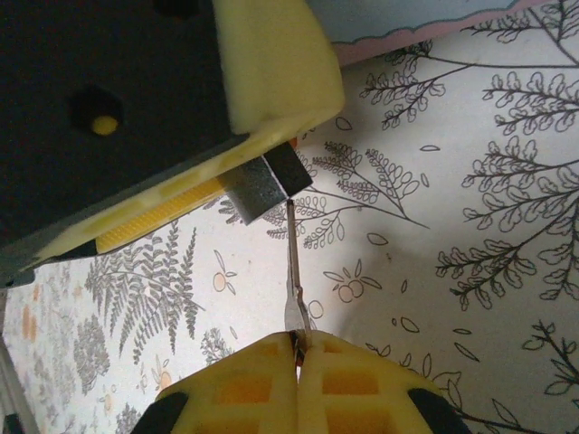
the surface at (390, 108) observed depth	97 millimetres
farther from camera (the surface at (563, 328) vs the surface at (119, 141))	The surface at (563, 328)
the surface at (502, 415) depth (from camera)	74 millimetres
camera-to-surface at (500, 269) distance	76 millimetres
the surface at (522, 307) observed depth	73 millimetres
